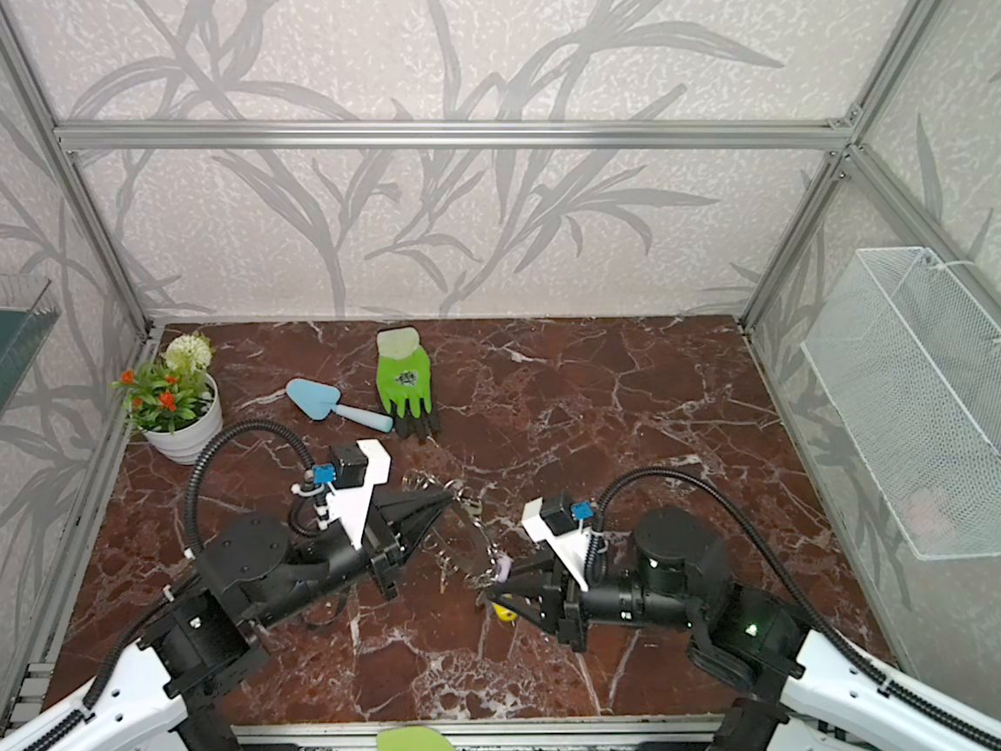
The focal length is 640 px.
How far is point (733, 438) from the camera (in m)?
1.06
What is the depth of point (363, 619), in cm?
87.3
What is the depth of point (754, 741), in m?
0.65
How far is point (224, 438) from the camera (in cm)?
48.5
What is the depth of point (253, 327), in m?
1.23
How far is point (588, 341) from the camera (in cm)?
120.7
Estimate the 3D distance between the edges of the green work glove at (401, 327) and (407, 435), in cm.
22.6
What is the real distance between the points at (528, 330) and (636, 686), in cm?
63.5
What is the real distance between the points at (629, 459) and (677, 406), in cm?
15.0
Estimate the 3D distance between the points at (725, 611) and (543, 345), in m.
0.68
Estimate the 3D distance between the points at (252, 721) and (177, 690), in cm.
35.4
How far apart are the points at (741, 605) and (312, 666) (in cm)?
53.0
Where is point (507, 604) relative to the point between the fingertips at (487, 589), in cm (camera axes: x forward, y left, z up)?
-1.7, -1.8, -1.0
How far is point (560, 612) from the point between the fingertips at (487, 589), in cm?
8.2
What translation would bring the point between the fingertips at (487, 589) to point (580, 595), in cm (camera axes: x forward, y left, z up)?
-7.4, -7.8, 1.9
